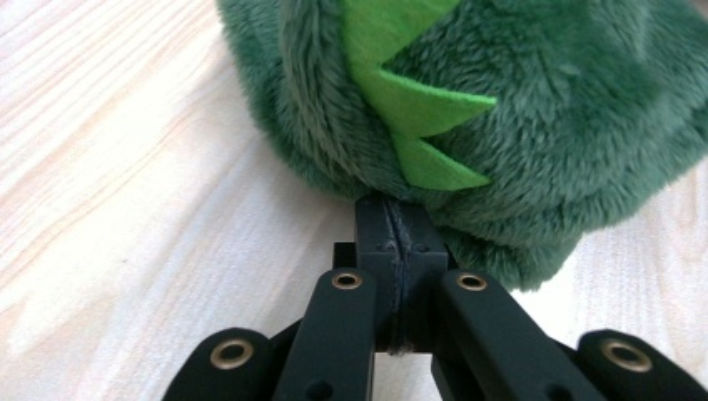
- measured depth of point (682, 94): 3.1 inches
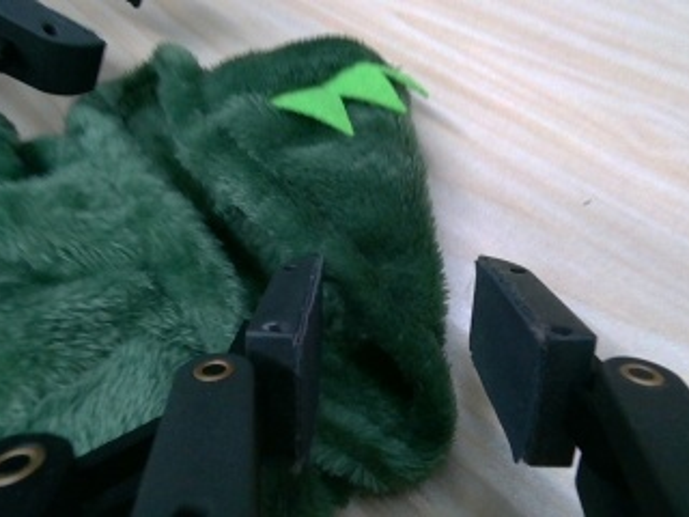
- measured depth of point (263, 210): 3.6 inches
